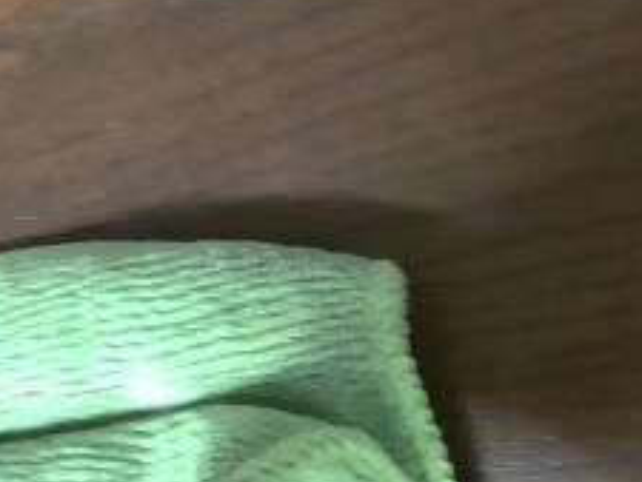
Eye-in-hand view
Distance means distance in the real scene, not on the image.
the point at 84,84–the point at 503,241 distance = 3 inches.
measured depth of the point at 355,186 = 5 inches.
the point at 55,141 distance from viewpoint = 6 inches.
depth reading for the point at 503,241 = 5 inches.
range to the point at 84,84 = 6 inches.
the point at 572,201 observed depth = 5 inches.
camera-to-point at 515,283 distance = 5 inches.
